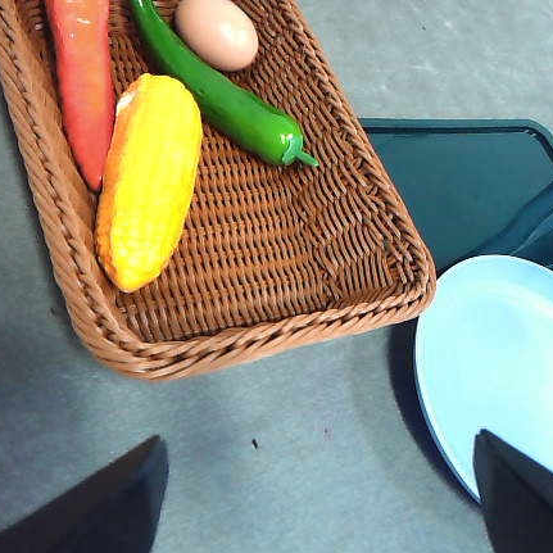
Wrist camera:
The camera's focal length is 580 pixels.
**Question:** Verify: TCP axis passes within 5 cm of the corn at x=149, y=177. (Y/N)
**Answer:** N

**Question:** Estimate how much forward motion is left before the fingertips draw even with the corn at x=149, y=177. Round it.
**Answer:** 8 in

